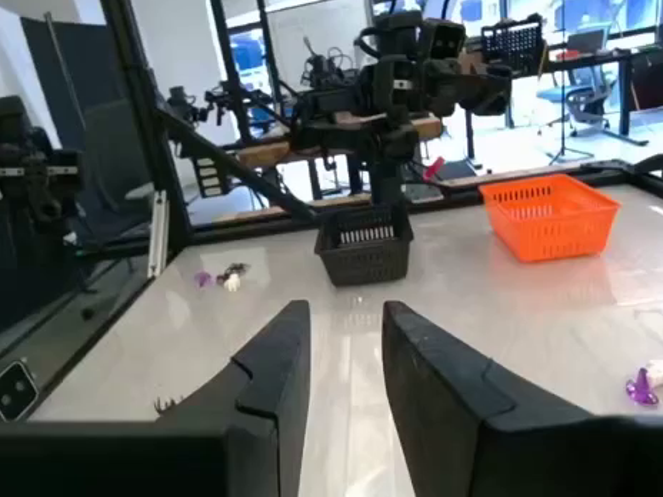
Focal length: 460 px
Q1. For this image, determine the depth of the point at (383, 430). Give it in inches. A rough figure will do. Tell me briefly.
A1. Around 13 inches.

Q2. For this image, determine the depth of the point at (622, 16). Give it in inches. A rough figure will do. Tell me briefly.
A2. Around 129 inches.

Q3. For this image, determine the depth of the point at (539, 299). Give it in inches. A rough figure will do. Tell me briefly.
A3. Around 18 inches.

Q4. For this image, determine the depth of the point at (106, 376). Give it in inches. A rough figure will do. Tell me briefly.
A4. Around 18 inches.

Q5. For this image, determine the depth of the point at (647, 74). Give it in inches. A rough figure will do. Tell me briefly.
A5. Around 133 inches.

